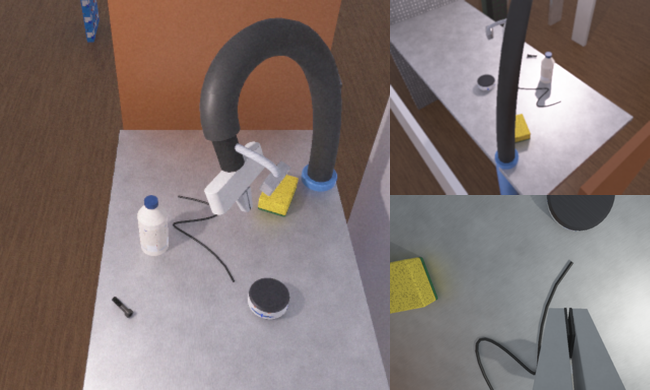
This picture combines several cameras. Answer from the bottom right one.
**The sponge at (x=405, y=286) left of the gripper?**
Yep

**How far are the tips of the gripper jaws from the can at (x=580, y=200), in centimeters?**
20.1 cm

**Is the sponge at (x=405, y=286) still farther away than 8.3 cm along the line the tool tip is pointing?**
Yep

